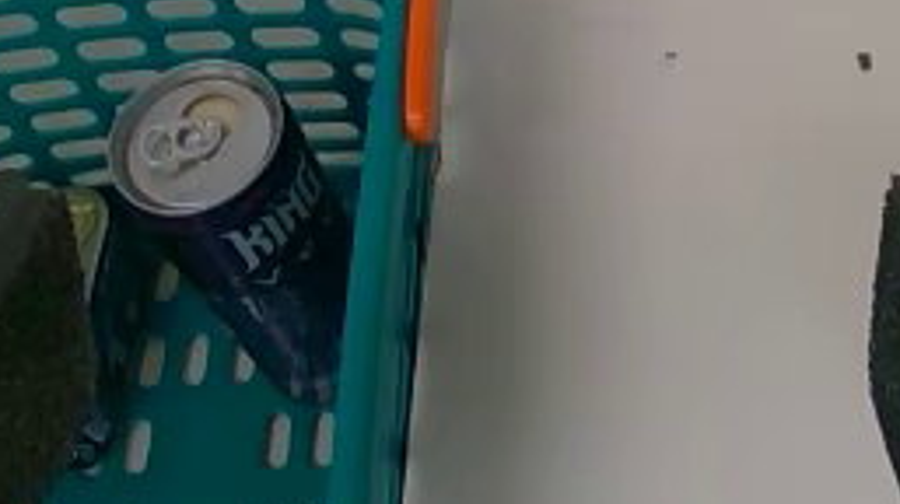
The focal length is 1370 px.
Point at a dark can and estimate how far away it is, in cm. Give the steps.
Pixel: (215, 173)
Endpoints: (195, 278), (323, 175)
Size in pixels = √((323 - 195)² + (278 - 175)²) = 164 px
Real size ≈ 5.0 cm
Distance from the camera = focal length × real size / size in pixels = 1370 × 5.0 / 164 = 41.8 cm
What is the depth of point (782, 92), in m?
0.406
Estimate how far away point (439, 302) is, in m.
0.384
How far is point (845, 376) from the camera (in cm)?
35.7
